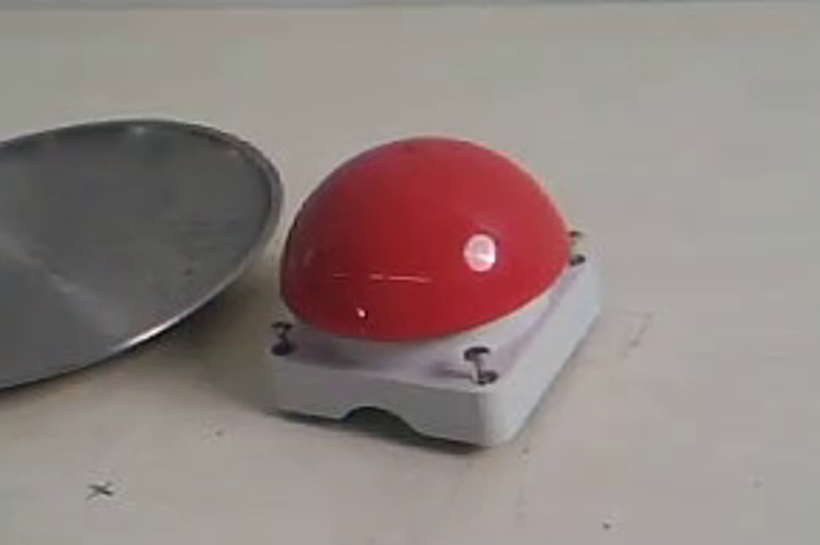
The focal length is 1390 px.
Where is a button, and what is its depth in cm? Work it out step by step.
Location: (422, 244)
Edges: (282, 260), (593, 316)
Span in the image = √((593 - 282)² + (316 - 260)²) = 316 px
Physical span ≈ 10.3 cm
Depth = focal length · physical span / span in the image = 1390 · 10.3 / 316 = 45.3 cm
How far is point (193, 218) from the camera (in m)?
0.58
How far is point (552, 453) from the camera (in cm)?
42.0
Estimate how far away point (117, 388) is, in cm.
49.1
